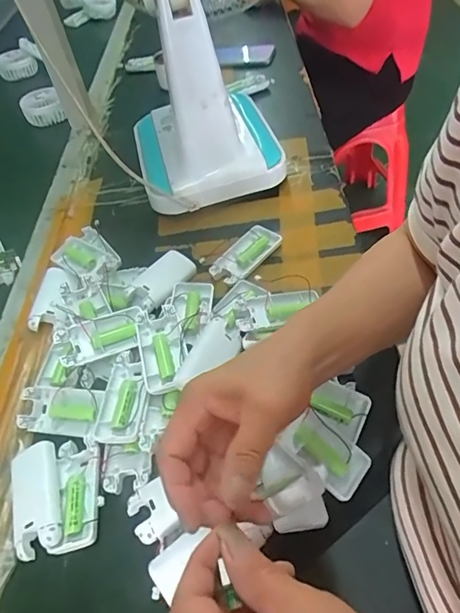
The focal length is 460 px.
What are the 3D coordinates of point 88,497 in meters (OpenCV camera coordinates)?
(-0.122, 0.165, 0.401)

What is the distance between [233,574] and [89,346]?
0.302 metres

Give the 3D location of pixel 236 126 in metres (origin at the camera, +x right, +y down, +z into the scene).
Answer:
(0.009, -0.235, 0.594)

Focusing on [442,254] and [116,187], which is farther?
[116,187]

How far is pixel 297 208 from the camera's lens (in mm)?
614

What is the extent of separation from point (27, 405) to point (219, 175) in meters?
0.365

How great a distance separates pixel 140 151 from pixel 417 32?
2.835 ft

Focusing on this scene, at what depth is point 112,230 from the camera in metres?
0.647

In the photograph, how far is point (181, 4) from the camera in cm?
50.4

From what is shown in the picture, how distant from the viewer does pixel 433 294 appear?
30.7cm

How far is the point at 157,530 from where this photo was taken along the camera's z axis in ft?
1.183

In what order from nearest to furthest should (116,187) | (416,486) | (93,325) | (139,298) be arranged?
(416,486)
(93,325)
(139,298)
(116,187)

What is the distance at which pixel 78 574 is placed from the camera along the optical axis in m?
0.376

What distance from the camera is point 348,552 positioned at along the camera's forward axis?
1.159 feet

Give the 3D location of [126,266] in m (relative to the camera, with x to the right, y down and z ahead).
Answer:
(-0.133, -0.051, 0.590)

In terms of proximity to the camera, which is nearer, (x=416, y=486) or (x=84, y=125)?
(x=416, y=486)

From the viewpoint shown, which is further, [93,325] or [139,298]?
[139,298]

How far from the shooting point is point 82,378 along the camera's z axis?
1.547ft

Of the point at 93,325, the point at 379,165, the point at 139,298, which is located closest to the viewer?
the point at 93,325

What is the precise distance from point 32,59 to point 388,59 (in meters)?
0.872

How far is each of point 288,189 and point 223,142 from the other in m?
0.113

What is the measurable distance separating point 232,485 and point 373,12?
1144mm

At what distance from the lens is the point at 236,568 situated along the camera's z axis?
0.229 metres
